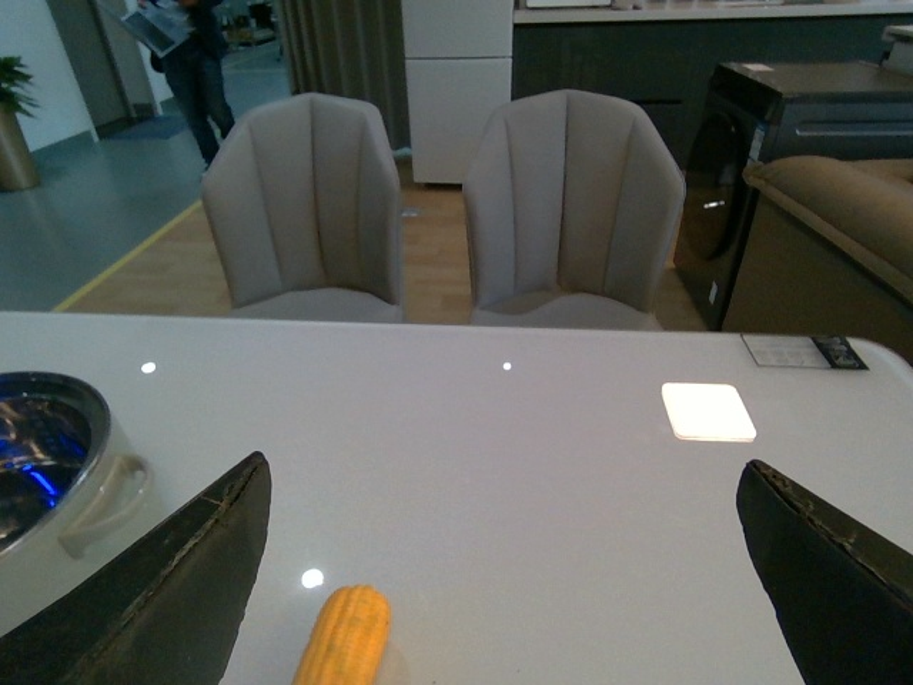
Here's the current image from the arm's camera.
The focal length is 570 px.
Moving the corn over to the pot located at x=72, y=493 requires a horizontal shift in the frame to the left.
the on-screen vertical direction for getting the corn to the pot located at x=72, y=493 is up
